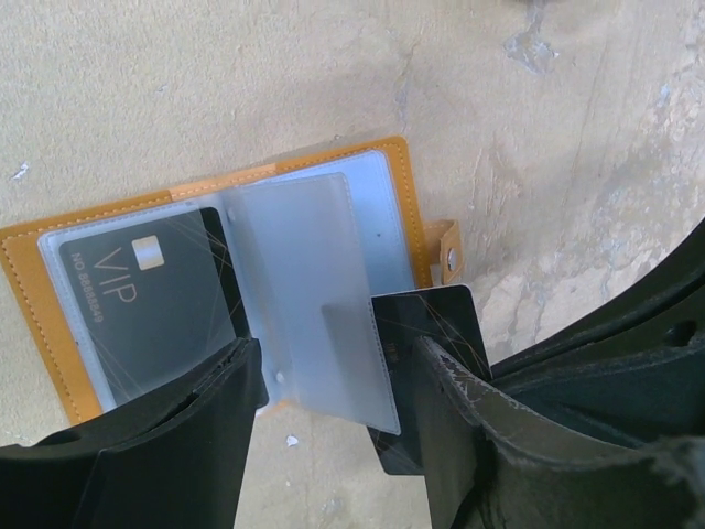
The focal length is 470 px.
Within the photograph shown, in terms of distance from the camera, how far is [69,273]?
6.34 inches

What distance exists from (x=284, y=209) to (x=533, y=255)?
156 millimetres

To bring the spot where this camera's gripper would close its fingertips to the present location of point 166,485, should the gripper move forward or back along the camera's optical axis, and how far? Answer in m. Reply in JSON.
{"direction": "back", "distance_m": 0.075}

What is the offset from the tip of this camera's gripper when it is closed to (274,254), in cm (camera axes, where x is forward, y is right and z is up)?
(3.6, -2.4, 3.0)

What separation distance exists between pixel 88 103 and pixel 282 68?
0.237 ft

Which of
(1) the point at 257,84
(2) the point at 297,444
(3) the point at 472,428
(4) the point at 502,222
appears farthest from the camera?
(4) the point at 502,222

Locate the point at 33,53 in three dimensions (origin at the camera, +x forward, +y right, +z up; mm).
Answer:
(157, -105, 69)

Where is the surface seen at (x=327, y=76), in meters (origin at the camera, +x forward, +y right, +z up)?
(0.199, -0.010, 0.079)

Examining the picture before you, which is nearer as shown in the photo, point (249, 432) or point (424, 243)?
point (249, 432)

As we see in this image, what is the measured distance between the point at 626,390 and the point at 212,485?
4.65 inches

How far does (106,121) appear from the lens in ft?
0.55

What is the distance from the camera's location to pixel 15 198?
0.16 m

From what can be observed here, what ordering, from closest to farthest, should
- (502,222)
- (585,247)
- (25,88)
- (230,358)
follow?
(230,358), (25,88), (502,222), (585,247)

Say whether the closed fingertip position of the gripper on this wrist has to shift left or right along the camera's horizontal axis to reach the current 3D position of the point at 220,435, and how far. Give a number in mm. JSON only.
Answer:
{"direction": "left", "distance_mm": 23}

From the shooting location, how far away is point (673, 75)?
29.0 cm

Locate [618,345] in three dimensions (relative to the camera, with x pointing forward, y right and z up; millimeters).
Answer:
(136, 77, -24)

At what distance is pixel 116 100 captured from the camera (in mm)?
168

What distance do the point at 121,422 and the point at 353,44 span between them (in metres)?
0.18

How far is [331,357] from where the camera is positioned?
18.4 cm

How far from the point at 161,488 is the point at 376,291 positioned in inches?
5.77

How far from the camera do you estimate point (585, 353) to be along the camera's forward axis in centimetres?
14.2

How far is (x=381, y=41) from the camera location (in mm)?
206

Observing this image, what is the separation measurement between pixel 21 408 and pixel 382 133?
0.18m

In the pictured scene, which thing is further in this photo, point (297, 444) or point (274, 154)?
point (297, 444)

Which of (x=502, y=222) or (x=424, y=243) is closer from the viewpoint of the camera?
(x=424, y=243)

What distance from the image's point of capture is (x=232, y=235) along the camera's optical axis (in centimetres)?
18.8

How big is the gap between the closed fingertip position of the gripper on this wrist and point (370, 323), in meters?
0.02
